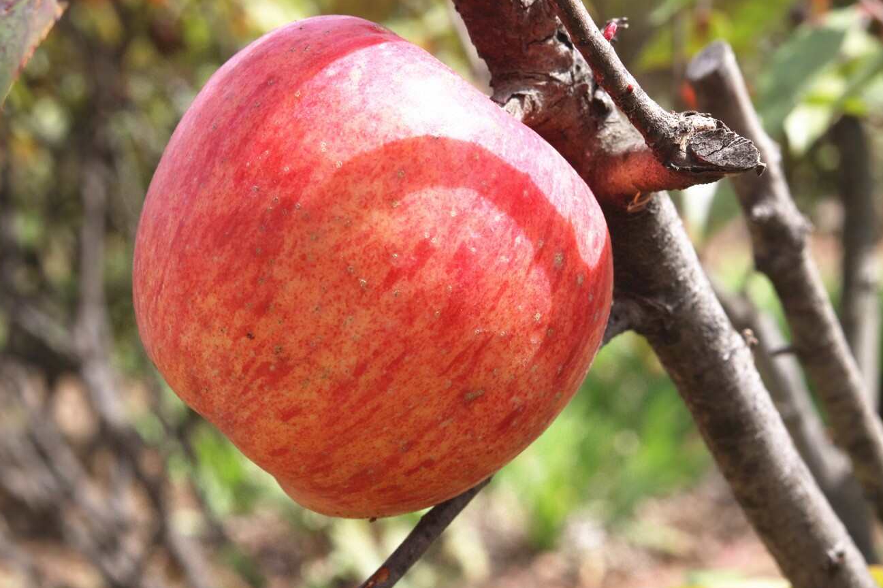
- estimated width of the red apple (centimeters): 8
